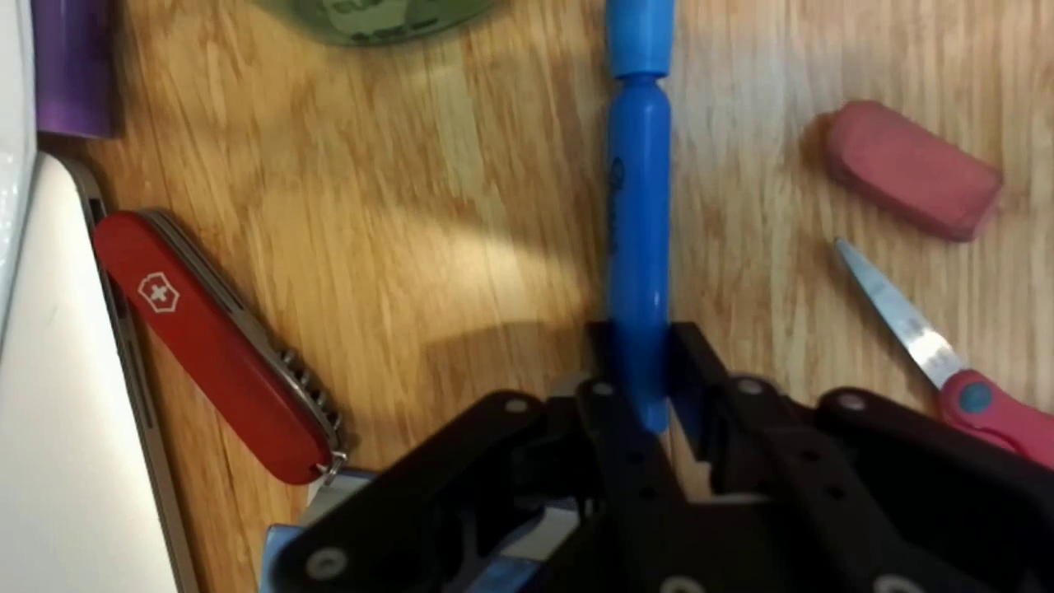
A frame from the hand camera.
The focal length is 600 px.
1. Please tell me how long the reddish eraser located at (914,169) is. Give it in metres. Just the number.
0.051
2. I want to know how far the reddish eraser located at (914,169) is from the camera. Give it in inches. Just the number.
6.5
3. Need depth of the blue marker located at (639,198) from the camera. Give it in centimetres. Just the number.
16.2
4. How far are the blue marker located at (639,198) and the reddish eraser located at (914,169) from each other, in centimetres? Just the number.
7.7
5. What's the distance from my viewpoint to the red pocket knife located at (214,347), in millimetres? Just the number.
164
